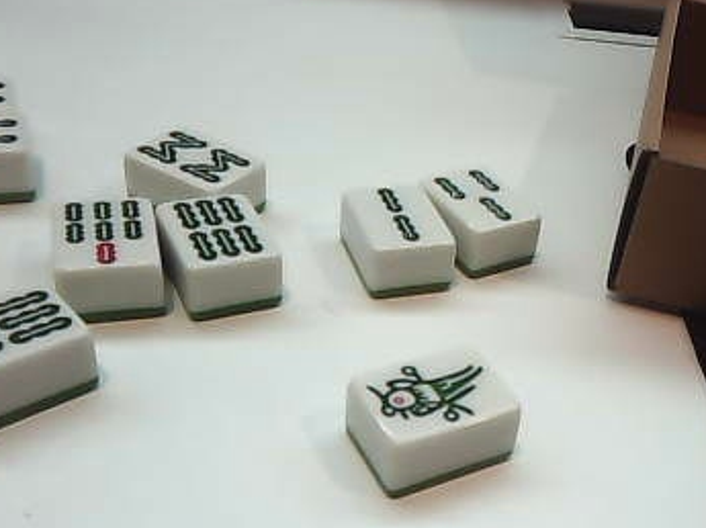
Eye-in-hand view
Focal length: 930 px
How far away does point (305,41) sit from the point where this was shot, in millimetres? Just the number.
537

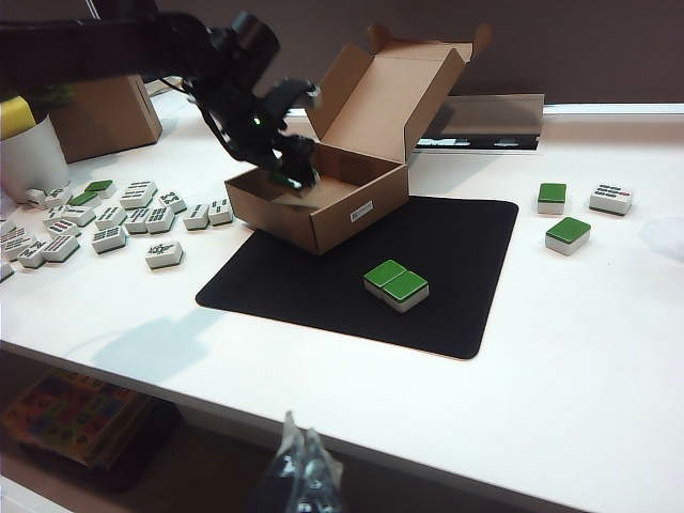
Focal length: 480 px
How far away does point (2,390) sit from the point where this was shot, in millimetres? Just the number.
1507

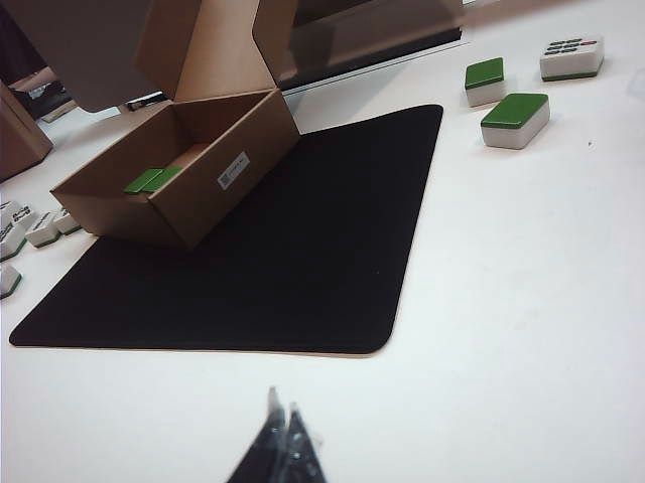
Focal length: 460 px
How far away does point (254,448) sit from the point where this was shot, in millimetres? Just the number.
235

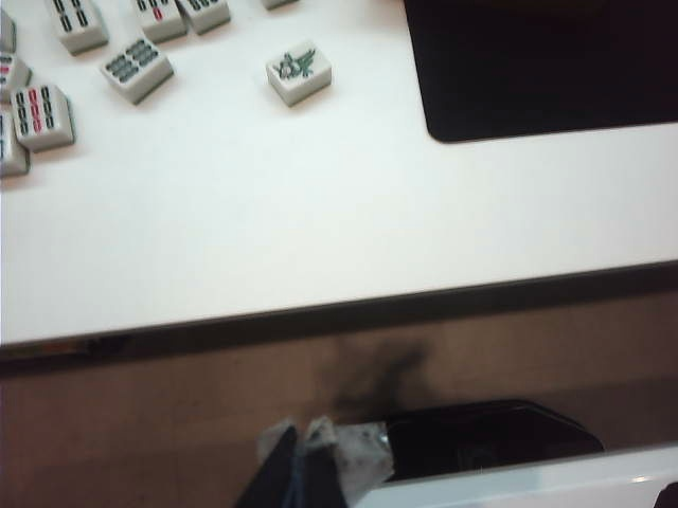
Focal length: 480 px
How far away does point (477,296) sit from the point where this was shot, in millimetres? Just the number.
1117

